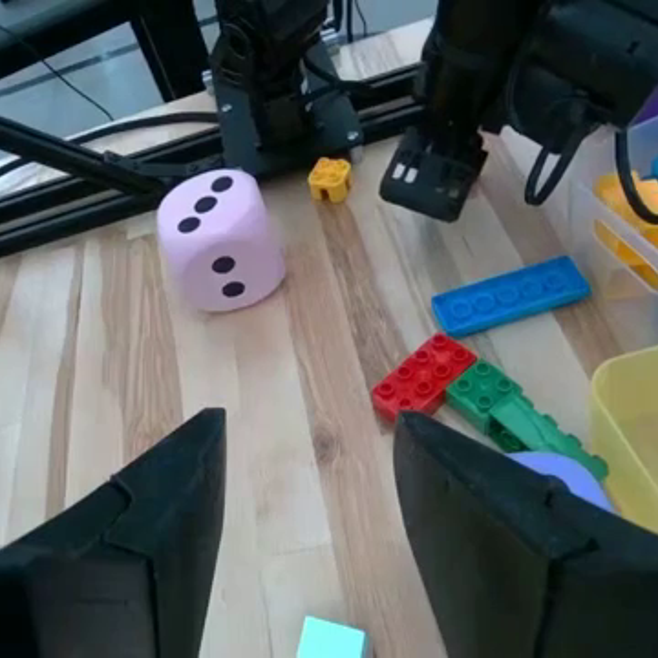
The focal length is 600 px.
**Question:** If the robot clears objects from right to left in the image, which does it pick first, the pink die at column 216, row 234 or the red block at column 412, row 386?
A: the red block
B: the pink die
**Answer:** A: the red block

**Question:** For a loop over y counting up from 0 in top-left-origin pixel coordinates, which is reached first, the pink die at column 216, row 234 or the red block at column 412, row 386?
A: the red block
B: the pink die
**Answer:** B: the pink die

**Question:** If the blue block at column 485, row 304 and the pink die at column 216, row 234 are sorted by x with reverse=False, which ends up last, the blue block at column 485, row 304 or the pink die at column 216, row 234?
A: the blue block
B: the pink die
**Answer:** A: the blue block

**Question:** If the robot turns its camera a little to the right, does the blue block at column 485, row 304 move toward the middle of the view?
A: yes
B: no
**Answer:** A: yes

